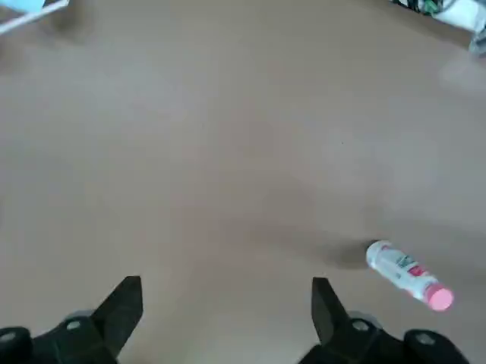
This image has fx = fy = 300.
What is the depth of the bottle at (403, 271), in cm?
58.8
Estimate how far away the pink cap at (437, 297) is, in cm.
51.6
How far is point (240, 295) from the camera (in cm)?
67.5
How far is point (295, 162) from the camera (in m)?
0.634
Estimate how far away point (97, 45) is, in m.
0.564
